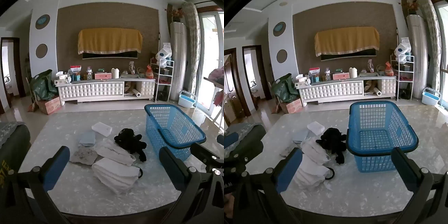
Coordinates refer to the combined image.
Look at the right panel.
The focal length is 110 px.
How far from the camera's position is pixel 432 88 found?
1.34 metres

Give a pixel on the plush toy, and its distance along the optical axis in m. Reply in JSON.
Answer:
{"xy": [333, 141], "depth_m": 0.417}

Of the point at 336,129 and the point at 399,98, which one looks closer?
the point at 336,129

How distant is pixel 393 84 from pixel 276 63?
247.3 centimetres

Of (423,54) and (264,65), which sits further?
(264,65)

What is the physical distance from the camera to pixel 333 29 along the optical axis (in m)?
1.51

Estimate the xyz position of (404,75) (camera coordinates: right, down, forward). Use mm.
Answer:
(1215, -685, 1544)

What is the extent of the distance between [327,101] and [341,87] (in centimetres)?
36.8

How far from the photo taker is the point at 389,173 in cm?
28.5

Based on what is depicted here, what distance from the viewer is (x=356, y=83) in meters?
1.71

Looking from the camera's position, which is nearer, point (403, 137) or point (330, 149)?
point (403, 137)

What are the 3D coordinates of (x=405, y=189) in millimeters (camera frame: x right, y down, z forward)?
(213, 245, 209)

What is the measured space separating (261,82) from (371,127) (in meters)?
3.79

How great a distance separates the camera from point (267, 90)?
3.04 meters

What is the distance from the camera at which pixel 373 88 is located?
190.5 centimetres

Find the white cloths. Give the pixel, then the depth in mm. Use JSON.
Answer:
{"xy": [312, 163], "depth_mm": 371}

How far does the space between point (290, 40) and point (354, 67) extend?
4.863 feet

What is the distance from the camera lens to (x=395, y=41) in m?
1.45

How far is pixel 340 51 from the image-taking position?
1.70m

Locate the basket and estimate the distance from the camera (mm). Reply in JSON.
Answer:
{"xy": [381, 120], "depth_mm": 437}
